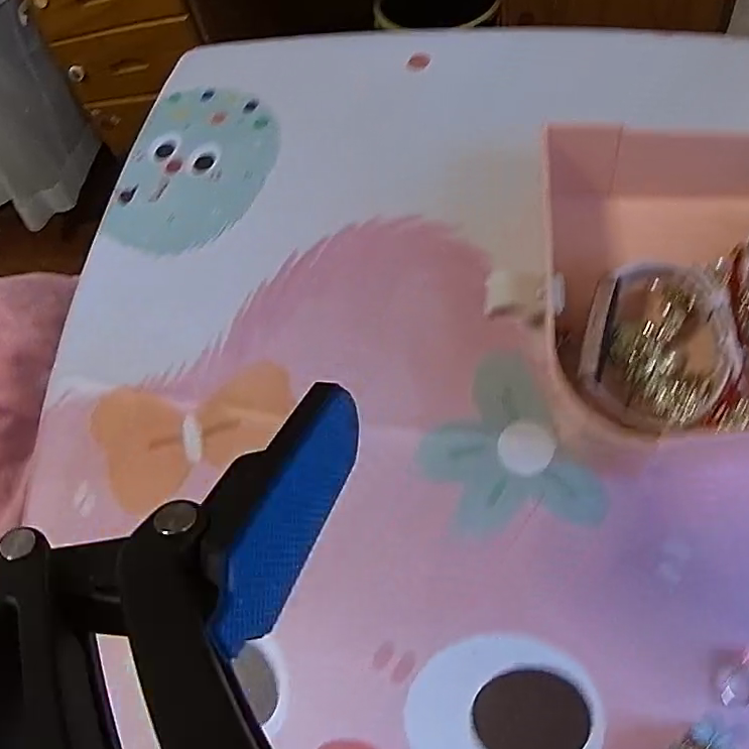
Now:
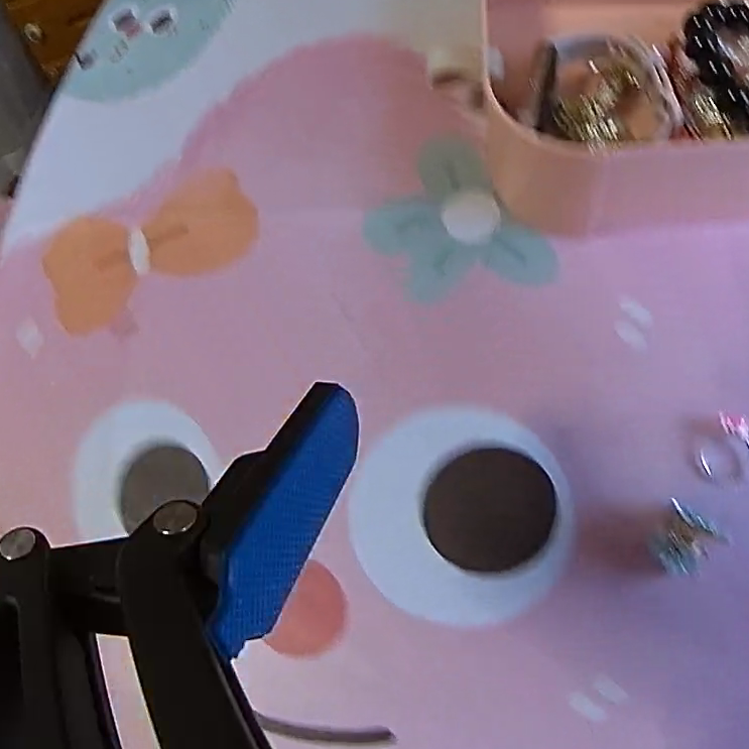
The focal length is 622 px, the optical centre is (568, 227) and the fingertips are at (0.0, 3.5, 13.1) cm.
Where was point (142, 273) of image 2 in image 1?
[195, 461]
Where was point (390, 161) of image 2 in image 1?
[446, 381]
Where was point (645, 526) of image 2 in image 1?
[666, 739]
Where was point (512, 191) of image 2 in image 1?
[568, 428]
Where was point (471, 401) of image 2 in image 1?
[519, 629]
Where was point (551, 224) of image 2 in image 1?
[604, 464]
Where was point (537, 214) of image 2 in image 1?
[591, 454]
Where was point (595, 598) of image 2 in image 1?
out of view
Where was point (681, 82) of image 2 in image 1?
[743, 310]
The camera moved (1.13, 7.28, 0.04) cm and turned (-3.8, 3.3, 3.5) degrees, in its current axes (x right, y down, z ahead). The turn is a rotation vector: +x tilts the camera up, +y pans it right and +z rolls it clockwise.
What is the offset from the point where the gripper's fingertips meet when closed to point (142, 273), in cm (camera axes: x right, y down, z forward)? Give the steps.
Match in image 1: (195, 461)
Lens distortion: too large to triangulate
Estimated depth ≈ 20.3 cm
Right of the camera ≈ -16.8 cm
Down from the camera ≈ 1.8 cm
Offset = (right, down, depth) - fingertips = (-16.8, 1.8, 20.3) - (0.0, 3.5, 13.1) = (-16.8, -1.7, 7.2) cm
Would closing now pinch that exact spot? no
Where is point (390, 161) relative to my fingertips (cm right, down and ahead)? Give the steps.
Match in image 1: (446, 381)
Lens distortion: small
Without the rotation = (446, 381) rotated by (3.8, -3.3, -3.5) degrees = (419, 348)
Parallax in y = 348 - 161 = 187 px
Pixels from centre = 348 - 227 = 121 px
Depth = (focal length × move down - pixels from centre × move ahead) / parallax = (622 × 7.28 - 121 × 0.04) / 187 = (4528.16 - 4.84) / 187 = 4523.32 / 187 = 24.2 cm
Right of the camera ≈ -7.2 cm
Down from the camera ≈ -2.6 cm
Offset = (right, down, depth) - fingertips = (-7.2, -2.6, 24.2) - (0.0, 3.5, 13.1) = (-7.2, -6.1, 11.1) cm
Would closing now pinch that exact spot? no
